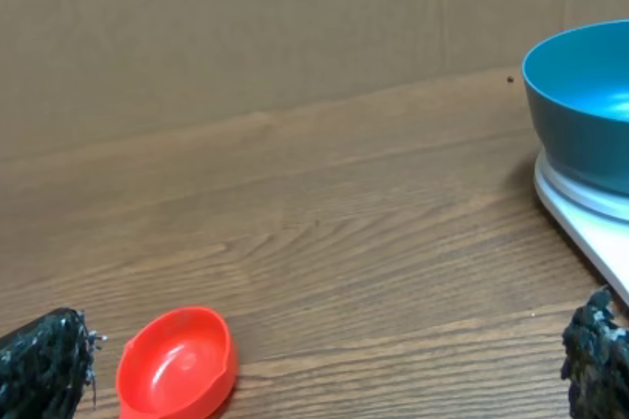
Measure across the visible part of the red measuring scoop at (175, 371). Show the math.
Physical size ≈ 6.4 cm
Opposite edges: (118, 371), (235, 371)
Apparent size = 235 - 118 = 117 px
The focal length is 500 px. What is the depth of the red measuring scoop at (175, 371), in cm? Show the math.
Distance = focal length * physical size / apparent size = 500 * 6.4 / 117 = 27.4 cm
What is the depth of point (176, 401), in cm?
27.2
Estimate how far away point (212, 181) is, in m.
0.48
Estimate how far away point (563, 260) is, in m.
0.33
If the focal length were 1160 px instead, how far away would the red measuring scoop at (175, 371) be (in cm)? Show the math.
Distance = focal length * physical size / apparent size = 1160 * 6.4 / 117 = 63.5 cm
